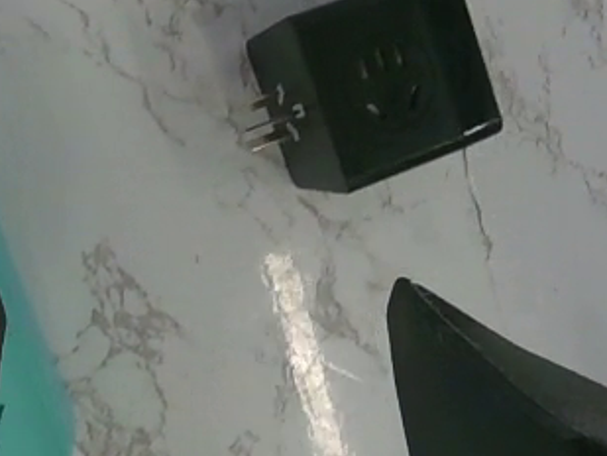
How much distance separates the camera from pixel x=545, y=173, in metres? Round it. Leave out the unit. 0.34
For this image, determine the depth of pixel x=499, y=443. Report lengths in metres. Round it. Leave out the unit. 0.10
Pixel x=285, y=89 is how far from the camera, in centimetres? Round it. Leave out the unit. 26
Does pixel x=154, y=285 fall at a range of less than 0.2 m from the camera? no
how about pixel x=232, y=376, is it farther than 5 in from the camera yes
